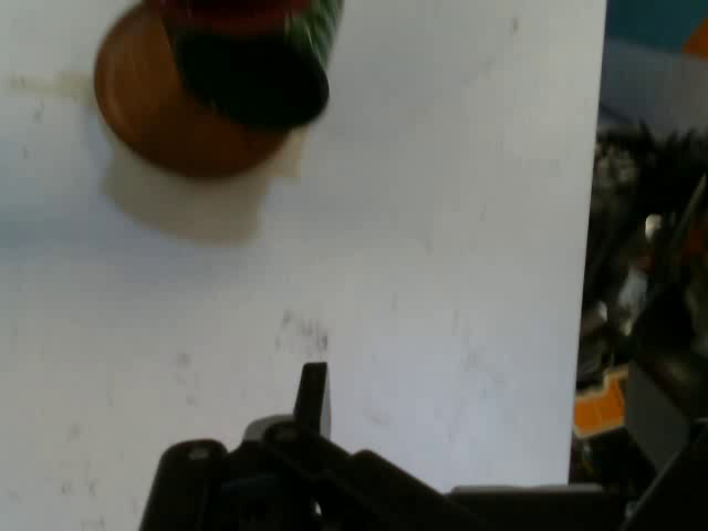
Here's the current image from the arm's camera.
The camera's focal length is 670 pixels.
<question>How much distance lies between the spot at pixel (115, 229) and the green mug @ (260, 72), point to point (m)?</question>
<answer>approx 0.155 meters</answer>
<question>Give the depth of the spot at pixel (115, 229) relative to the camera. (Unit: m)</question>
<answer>I'd estimate 0.453 meters.</answer>
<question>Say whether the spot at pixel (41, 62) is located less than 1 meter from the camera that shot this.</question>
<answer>Yes.</answer>
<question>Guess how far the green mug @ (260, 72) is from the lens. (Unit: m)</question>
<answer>I'd say 0.383 meters.</answer>
